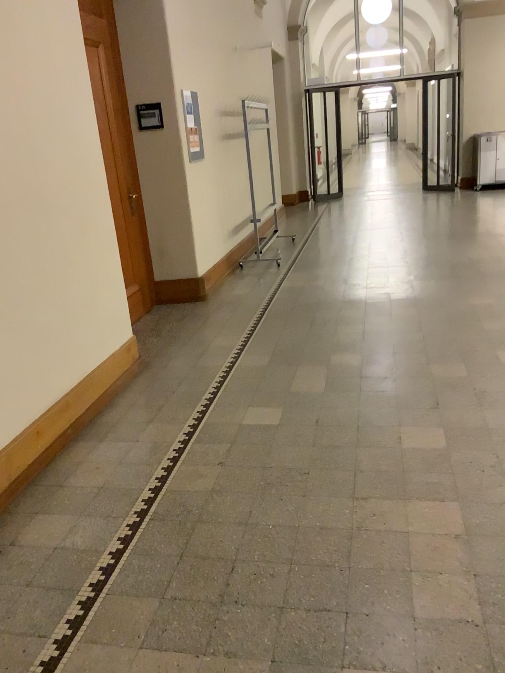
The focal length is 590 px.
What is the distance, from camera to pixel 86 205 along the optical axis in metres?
3.34

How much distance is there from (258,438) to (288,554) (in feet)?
2.84

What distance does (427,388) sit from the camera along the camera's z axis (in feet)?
10.7

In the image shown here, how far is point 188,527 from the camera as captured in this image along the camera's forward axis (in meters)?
2.30

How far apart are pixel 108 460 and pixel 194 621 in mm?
1140

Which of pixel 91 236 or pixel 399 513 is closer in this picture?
pixel 399 513

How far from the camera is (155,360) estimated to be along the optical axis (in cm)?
404

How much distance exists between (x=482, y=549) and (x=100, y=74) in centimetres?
355

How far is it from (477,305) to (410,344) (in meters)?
0.96

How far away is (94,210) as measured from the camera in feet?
11.3

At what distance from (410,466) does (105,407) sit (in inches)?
68.9

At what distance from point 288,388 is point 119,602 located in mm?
1706

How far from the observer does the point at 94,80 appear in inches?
144

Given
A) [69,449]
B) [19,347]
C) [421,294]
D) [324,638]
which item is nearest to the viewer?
[324,638]

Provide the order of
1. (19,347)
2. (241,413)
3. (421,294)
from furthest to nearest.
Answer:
(421,294), (241,413), (19,347)

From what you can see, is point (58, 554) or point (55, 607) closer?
point (55, 607)

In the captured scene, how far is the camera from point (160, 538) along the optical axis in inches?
88.5

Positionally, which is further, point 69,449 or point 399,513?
point 69,449

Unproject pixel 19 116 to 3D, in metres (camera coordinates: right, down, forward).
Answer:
(-1.08, -1.02, 2.72)

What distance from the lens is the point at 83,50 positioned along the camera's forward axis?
3.34 metres

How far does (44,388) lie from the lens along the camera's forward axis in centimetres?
288

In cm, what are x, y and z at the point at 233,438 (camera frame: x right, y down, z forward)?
(-10, 51, 294)

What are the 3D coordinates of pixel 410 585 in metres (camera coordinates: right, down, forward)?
(0.50, 0.79, 1.90)
